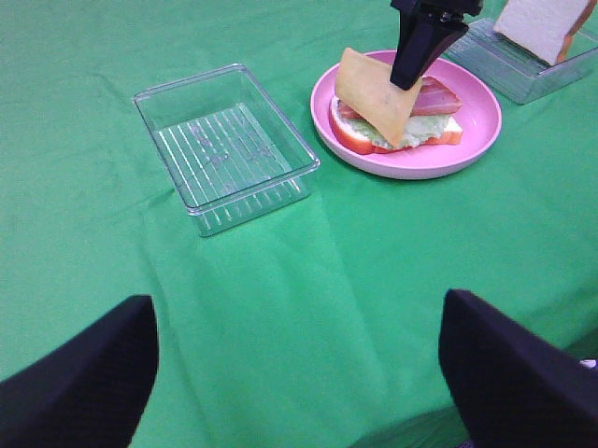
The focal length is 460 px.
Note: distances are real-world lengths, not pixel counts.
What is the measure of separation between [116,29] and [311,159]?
43.1 cm

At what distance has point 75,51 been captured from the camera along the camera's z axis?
2.126 ft

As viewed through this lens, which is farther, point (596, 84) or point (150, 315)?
point (596, 84)

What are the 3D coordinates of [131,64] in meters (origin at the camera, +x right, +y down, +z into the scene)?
(-0.224, -0.188, 0.627)

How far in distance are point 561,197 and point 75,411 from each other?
0.499m

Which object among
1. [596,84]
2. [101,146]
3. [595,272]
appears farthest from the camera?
[596,84]

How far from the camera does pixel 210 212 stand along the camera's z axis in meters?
0.422

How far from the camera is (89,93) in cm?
58.6

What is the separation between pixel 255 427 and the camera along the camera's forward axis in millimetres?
330

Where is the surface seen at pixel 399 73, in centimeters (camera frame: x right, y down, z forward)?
(9.8, -12.5, 44.3)

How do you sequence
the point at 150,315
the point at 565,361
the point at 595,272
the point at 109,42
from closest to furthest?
the point at 565,361 < the point at 150,315 < the point at 595,272 < the point at 109,42

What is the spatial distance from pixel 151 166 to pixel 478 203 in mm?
344

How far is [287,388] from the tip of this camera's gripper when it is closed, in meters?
0.251

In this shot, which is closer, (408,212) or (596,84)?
(408,212)

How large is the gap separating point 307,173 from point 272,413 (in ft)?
0.690

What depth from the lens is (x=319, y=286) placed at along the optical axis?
0.404 metres

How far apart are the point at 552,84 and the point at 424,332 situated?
1.244 ft

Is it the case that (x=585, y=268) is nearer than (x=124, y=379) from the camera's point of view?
No

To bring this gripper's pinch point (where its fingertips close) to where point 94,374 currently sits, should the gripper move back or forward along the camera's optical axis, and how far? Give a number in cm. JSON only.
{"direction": "back", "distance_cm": 3.4}

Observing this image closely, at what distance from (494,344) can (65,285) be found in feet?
1.305

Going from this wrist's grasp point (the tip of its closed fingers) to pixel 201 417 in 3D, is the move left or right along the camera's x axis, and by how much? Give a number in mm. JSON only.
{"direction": "left", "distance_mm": 69}

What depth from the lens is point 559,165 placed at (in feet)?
1.642

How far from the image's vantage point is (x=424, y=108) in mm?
508

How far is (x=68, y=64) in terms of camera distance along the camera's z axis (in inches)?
24.71

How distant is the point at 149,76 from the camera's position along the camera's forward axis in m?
0.611

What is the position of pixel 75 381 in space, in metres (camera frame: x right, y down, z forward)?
(-0.038, 0.030, 0.079)

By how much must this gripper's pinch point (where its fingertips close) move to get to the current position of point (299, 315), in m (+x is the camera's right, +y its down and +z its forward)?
(0.002, 0.062, 0.265)
